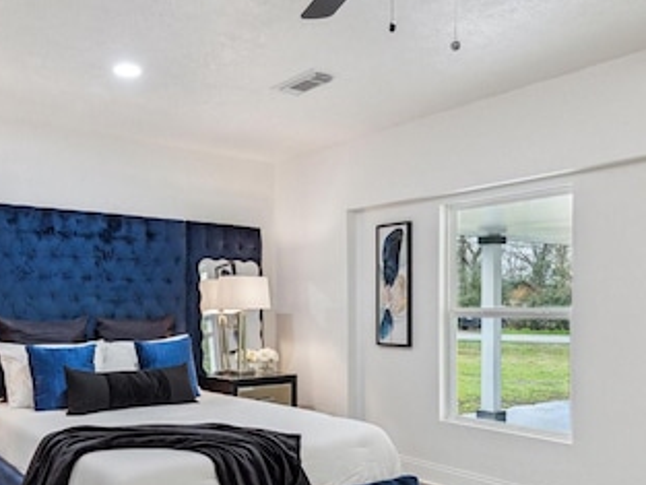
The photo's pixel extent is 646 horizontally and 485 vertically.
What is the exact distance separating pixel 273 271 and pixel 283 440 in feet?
10.4

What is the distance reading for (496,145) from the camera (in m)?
4.57

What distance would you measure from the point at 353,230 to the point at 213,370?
164cm

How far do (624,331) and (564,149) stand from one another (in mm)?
1101

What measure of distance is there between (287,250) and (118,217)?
1.70 meters

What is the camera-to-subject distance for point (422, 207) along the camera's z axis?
513 centimetres

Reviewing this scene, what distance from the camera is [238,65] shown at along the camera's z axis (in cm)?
379

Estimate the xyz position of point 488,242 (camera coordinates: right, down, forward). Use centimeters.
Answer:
(111, 2, 485)

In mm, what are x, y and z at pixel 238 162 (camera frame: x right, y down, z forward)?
(-772, -711, 5890)

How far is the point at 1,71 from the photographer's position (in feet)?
11.8

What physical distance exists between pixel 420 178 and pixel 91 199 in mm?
2439

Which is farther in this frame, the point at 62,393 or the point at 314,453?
the point at 62,393

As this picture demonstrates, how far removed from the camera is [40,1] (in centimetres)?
286

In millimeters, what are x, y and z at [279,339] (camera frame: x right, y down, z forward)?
(-406, 892, 5963)

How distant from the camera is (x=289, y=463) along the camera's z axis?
2.85m

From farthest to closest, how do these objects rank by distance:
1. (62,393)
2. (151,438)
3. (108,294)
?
(108,294) → (62,393) → (151,438)

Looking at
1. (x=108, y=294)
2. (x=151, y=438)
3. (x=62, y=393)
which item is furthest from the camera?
(x=108, y=294)

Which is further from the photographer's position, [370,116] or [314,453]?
[370,116]

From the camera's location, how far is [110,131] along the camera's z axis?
16.1 feet

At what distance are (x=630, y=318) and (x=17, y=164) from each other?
402 cm

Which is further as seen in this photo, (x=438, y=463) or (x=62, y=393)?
(x=438, y=463)

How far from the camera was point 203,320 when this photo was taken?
529 cm

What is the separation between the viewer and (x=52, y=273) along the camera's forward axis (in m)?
4.42
